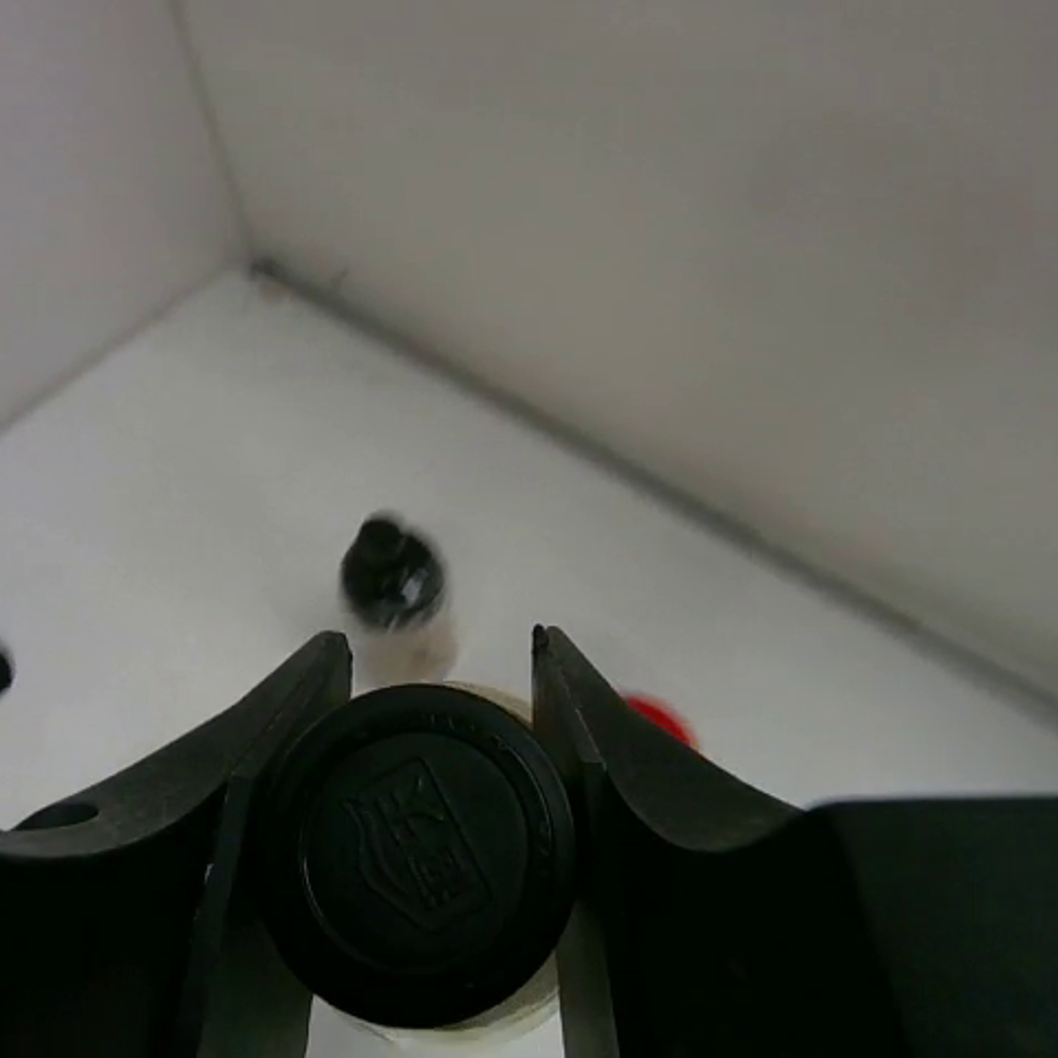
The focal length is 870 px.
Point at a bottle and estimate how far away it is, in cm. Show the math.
Position in the image: (393, 571)
Opposite edges: (344, 605), (447, 592)
Span in the image = √((447 − 344)² + (605 − 592)²) = 104 px
Actual span ≈ 5.7 cm
Depth = focal length × actual span / span in the image = 870 × 5.7 / 104 = 47.7 cm
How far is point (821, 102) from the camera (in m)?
0.397
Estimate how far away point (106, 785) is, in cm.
8.5
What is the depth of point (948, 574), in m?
0.544
